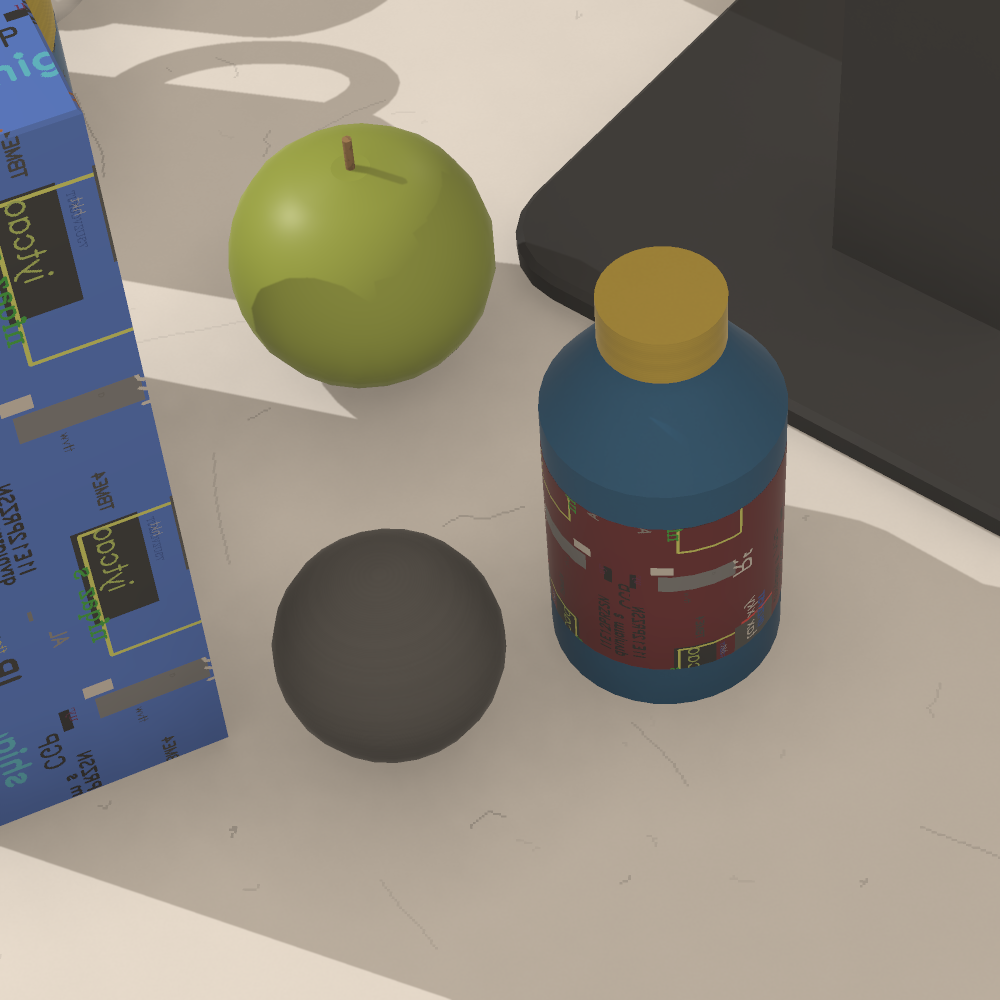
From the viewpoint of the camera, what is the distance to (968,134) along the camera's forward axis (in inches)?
28.12

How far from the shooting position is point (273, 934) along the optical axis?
66.5 centimetres

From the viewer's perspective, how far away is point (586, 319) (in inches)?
30.81

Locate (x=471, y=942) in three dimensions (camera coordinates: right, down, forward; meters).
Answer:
(-0.007, 0.104, 0.660)

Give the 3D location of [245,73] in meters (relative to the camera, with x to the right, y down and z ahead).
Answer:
(-0.077, -0.130, 0.854)

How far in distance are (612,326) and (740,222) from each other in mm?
178

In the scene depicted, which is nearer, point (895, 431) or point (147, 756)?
point (147, 756)

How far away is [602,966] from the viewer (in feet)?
2.147

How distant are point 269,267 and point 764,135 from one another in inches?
6.48

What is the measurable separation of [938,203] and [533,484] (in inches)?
5.12

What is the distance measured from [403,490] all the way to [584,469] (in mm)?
116

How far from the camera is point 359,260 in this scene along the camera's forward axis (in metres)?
0.722

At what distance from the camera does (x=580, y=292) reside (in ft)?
2.547

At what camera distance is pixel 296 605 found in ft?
2.182

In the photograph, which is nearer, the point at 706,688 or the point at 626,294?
the point at 626,294

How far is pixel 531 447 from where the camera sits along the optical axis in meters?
0.755

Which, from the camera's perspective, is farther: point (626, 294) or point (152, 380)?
point (152, 380)
